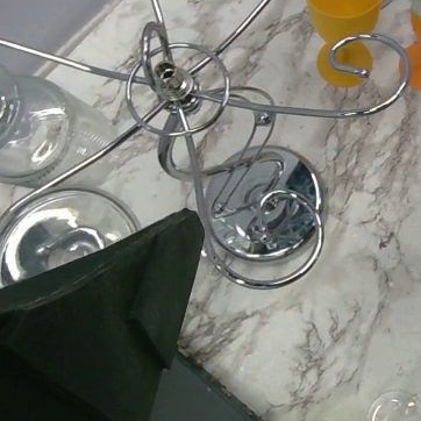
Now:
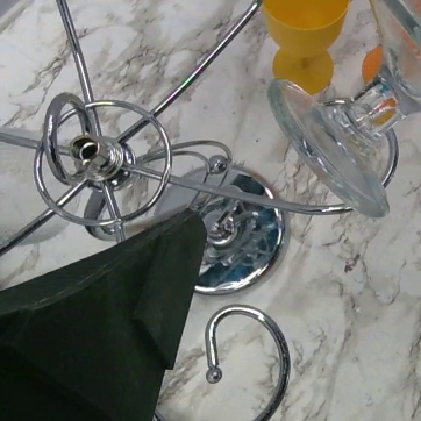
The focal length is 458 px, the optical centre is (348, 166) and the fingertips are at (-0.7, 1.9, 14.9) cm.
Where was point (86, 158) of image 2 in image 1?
[166, 78]
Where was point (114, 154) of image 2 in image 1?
[186, 81]
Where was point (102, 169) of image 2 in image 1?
[177, 91]
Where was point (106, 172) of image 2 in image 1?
[179, 94]
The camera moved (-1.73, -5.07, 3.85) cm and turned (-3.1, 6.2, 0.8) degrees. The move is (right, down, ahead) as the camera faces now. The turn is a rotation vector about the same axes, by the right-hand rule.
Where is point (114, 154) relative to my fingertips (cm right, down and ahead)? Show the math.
Same point in image 1: (186, 81)
Lens distortion: small
Corrected for the turn = (186, 81) rotated by (3.1, -6.2, -0.8) degrees = (124, 53)
Parallax in y = 53 − 154 = -101 px
Pixels from centre = 53 − 166 = -113 px
Depth = (focal length × move down − pixels from centre × move ahead) ÷ parallax = (458 × (-5.07) − (-113) × 3.85) ÷ (-101) = (-2322.06 − (-435.05)) ÷ (-101) = -1887.01 ÷ (-101) = 18.7 cm
Right of the camera = (x − centre x) × depth ÷ focal length = (114 − 348) × 18.7 ÷ 458 = -9.6 cm
Down from the camera = (y − centre y) × depth ÷ focal length = (154 − 166) × 18.7 ÷ 458 = -0.5 cm
From the fingertips = (right, down, depth) − fingertips = (-9.6, -0.5, 18.7) − (-0.7, 1.9, 14.9) = (-8.9, -2.4, 3.8) cm
Would the fingertips close on that exact spot? no
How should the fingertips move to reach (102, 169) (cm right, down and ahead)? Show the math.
Same point in image 1: (177, 91)
Lens distortion: small
Corrected for the turn = (177, 91) rotated by (3.1, -6.2, -0.8) degrees = (114, 64)
Parallax in y = 64 − 169 = -105 px
Pixels from centre = 64 − 166 = -102 px
Depth = (focal length × move down − pixels from centre × move ahead) ÷ parallax = (458 × (-5.07) − (-102) × 3.85) ÷ (-105) = (-2322.06 − (-392.7)) ÷ (-105) = -1929.36 ÷ (-105) = 18.4 cm
Right of the camera = (x − centre x) × depth ÷ focal length = (102 − 348) × 18.4 ÷ 458 = -9.9 cm
Down from the camera = (y − centre y) × depth ÷ focal length = (169 − 166) × 18.4 ÷ 458 = 0.1 cm
From the fingertips = (right, down, depth) − fingertips = (-9.9, 0.1, 18.4) − (-0.7, 1.9, 14.9) = (-9.2, -1.8, 3.5) cm
Would the fingertips close on that exact spot? no
